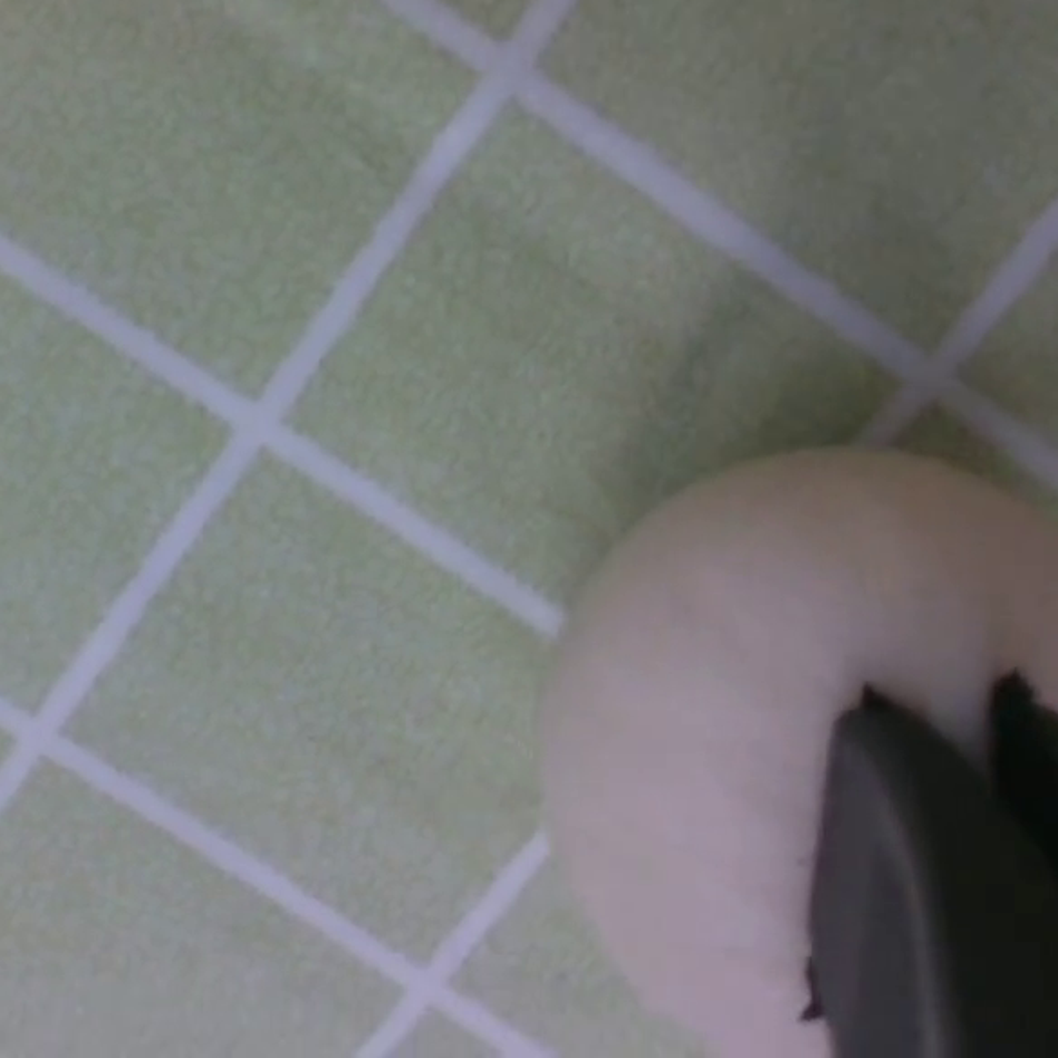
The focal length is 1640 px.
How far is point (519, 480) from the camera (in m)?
0.157
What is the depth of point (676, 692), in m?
0.122
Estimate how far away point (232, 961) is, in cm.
17.1
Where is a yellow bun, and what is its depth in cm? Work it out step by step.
Location: (836, 571)
Endpoints: (595, 925), (1023, 503)
Span in pixels = √((1023 - 595)² + (925 - 503)²) = 601 px
Actual span ≈ 4.7 cm
Distance from the camera = focal length · actual span / span in pixels = 1640 · 4.7 / 601 = 12.8 cm
